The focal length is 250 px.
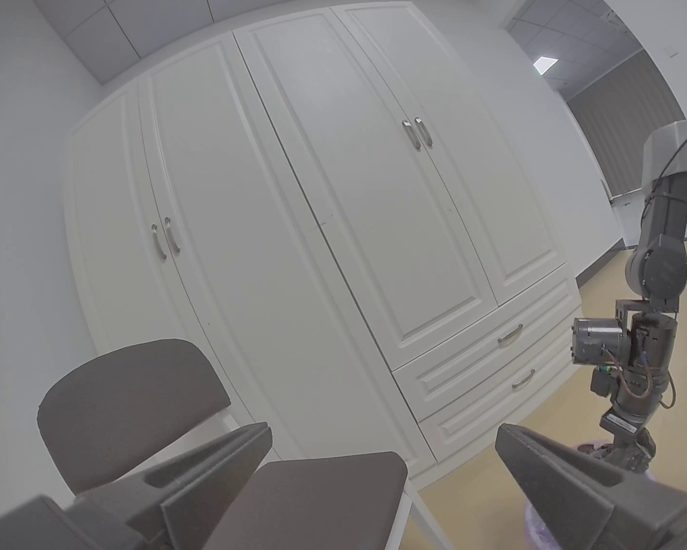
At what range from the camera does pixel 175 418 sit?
0.401 m

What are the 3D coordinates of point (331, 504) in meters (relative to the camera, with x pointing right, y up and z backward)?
(-0.029, -0.324, -0.270)

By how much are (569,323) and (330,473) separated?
957 mm

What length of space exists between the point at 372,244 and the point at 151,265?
62.1 centimetres

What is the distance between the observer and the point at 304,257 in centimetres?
65.6

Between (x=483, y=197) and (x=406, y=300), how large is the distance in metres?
0.431

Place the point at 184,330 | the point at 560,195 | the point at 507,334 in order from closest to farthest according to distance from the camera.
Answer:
the point at 184,330
the point at 507,334
the point at 560,195

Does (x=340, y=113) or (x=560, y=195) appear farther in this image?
(x=560, y=195)

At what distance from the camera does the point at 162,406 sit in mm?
392

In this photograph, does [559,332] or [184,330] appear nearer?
[184,330]

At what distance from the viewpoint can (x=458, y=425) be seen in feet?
2.085

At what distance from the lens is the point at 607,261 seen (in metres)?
1.389

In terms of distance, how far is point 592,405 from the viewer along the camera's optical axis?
50.1 cm

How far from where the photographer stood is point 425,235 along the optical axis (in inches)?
27.07

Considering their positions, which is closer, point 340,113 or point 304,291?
point 304,291

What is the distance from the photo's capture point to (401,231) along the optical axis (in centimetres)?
68.3

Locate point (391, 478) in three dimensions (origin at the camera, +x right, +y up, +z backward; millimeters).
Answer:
(59, -284, -275)

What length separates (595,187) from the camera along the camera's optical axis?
1.461 meters

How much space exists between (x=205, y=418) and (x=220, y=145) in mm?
714

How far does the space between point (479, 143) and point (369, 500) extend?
100.0 centimetres

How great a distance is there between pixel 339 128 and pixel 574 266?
1833mm

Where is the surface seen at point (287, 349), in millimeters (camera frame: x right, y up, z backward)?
(-150, -190, -629)

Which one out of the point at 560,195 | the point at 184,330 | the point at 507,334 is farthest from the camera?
the point at 560,195
